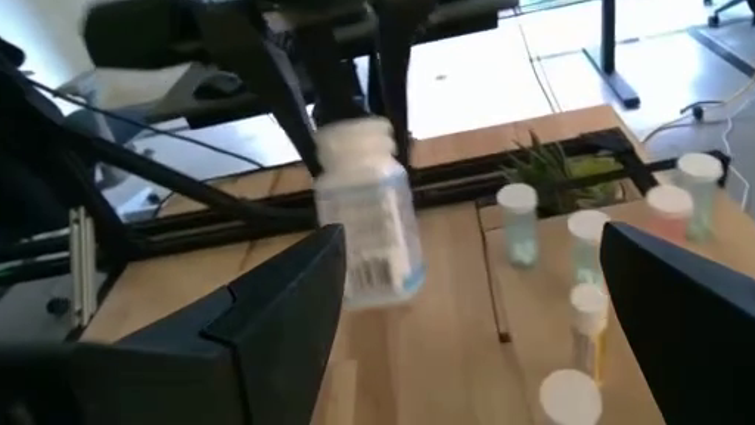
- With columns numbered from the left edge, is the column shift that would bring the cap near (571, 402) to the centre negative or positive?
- Negative.
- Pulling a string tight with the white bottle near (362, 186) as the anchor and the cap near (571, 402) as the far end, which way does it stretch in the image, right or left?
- Right.
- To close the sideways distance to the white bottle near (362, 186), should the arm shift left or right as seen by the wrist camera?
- Left.
